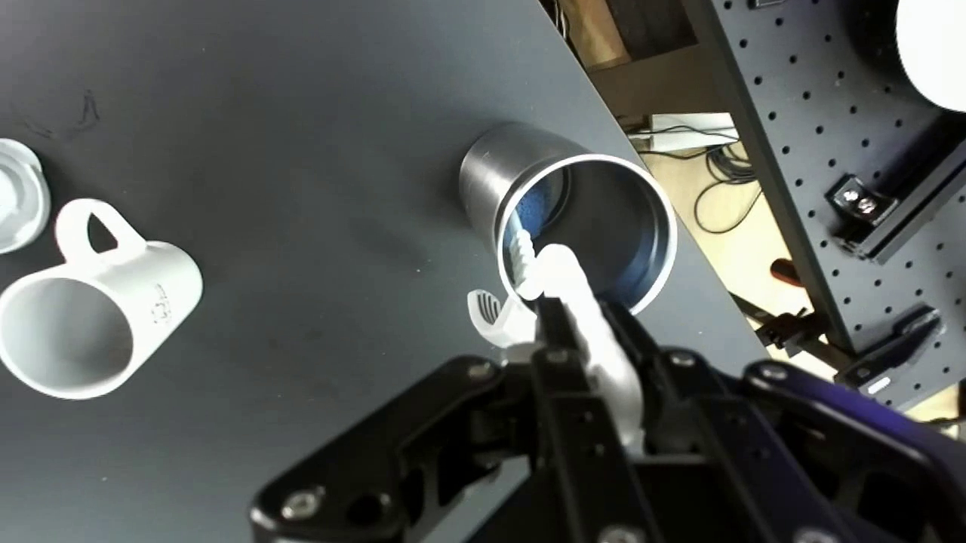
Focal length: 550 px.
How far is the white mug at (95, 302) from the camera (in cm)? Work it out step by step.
True span ≈ 12.6 cm
Endpoints: (35, 388), (142, 237)
Span in pixels = √((142 − 35)² + (388 − 237)²) = 185 px
Depth = focal length × true span ÷ span in pixels = 550 × 12.6 ÷ 185 = 37.5 cm
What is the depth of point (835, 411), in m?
0.106
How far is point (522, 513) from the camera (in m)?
0.084
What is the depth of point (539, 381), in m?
0.118
